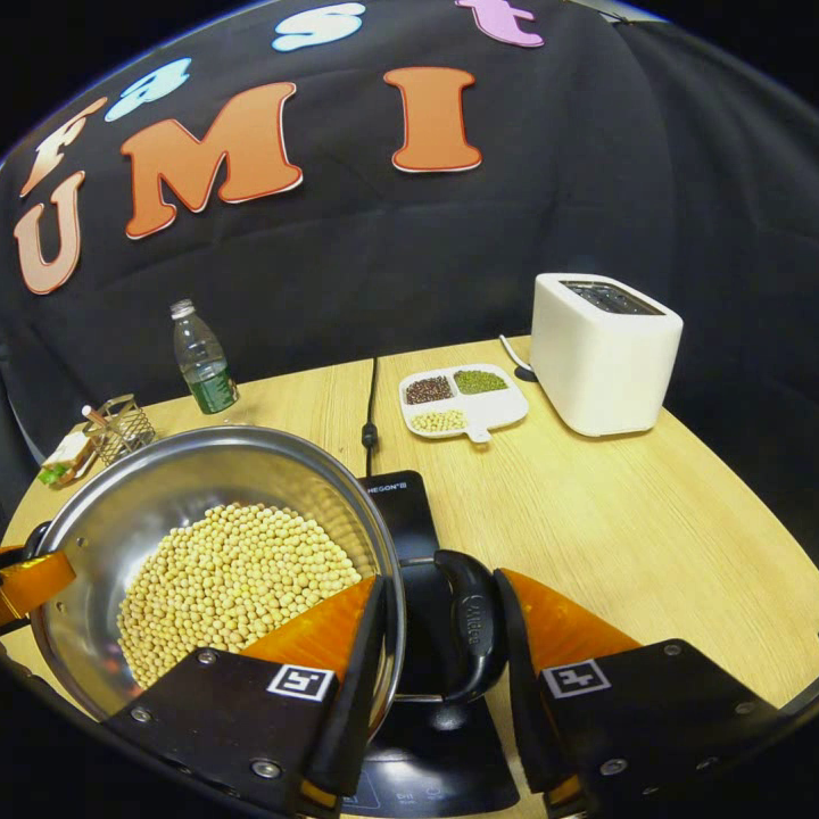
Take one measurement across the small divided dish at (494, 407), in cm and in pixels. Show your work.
Physical span ≈ 16.4 cm
Opposite edges: (403, 415), (523, 396)
Apparent span = √((523 - 403)² + (415 - 396)²) = 121 px
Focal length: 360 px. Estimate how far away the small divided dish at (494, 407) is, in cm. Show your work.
Distance = focal length × physical span / apparent span = 360 × 16.4 / 121 = 48.8 cm
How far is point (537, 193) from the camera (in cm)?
56.5
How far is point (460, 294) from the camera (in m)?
0.69
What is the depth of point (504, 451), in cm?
41.2
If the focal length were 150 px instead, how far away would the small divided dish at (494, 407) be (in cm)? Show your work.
Distance = focal length × physical span / apparent span = 150 × 16.4 / 121 = 20.3 cm
